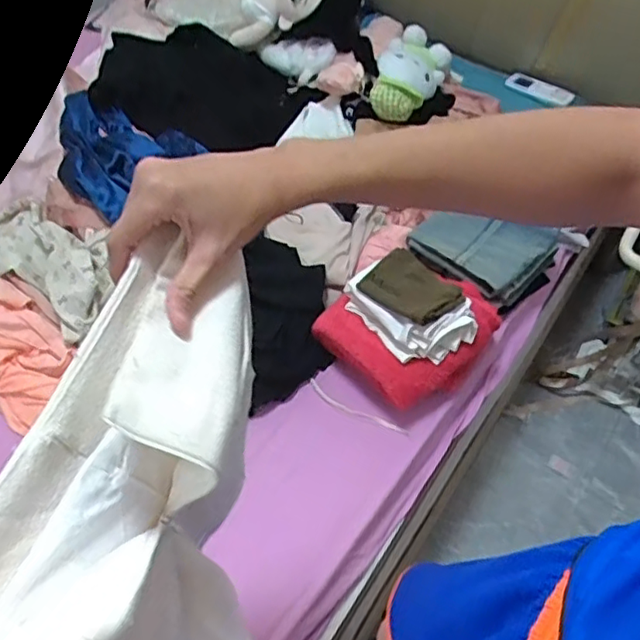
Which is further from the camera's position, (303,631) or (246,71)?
(246,71)

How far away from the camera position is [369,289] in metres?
1.01

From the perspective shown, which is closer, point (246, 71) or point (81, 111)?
point (81, 111)

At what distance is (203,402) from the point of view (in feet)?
1.18

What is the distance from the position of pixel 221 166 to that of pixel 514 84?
1271 mm

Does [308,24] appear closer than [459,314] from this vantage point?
No

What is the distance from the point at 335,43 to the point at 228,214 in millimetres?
1146

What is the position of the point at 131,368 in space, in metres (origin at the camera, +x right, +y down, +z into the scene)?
(-0.109, 0.028, 0.354)

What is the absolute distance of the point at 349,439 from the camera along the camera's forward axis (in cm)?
109.3

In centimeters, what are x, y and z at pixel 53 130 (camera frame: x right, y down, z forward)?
(-52.9, -37.5, 121.8)

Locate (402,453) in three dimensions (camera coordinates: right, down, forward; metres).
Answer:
(0.143, 0.232, 1.066)

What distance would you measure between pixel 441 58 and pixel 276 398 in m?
0.89

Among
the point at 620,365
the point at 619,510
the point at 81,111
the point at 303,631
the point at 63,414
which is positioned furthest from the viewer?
the point at 620,365

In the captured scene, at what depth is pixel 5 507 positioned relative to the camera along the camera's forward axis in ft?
1.02

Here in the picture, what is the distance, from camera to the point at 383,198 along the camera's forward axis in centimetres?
40.6

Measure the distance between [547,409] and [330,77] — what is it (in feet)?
3.15

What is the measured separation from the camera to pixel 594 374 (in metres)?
1.57

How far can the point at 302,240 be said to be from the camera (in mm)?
1131

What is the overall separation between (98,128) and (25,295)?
1.154 feet

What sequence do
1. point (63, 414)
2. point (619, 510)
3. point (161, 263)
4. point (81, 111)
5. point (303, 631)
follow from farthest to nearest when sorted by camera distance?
point (619, 510) → point (81, 111) → point (303, 631) → point (161, 263) → point (63, 414)

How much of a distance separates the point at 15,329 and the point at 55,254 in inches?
6.16

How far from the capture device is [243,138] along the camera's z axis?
1440mm

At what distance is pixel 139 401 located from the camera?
1.122 feet
